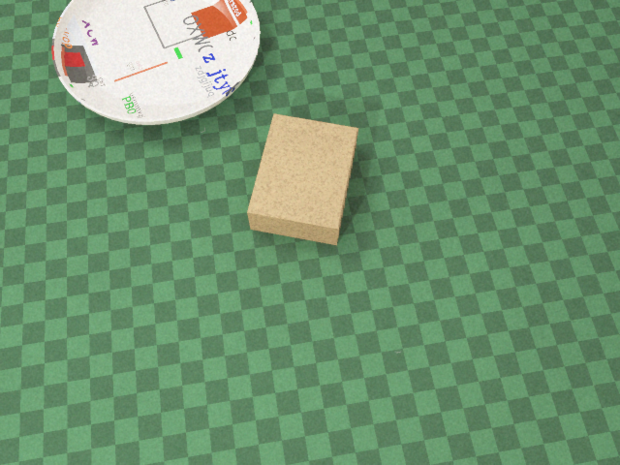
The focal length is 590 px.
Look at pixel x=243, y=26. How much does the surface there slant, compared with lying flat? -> 30 deg.
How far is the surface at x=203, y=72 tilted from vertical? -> 90 deg.
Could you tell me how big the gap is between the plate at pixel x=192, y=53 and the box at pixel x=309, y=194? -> 3.5 centimetres.
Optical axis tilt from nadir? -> 24 deg.
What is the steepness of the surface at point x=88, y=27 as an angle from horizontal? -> 23 deg.
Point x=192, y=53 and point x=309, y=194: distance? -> 14.7 centimetres.
